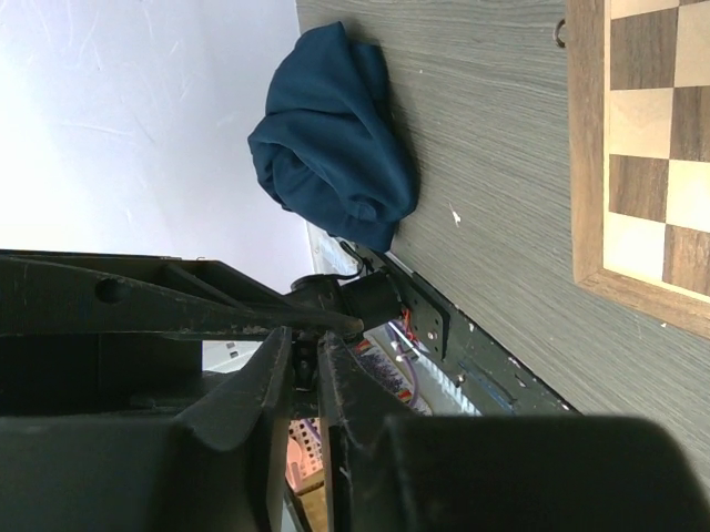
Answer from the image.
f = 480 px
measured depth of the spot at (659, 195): 9.2 in.
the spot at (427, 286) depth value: 20.9 in.
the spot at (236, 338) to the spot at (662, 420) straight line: 11.3 in.
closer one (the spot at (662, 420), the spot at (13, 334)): The spot at (13, 334).
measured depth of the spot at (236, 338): 6.0 in.
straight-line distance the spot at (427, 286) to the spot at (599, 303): 8.7 in.
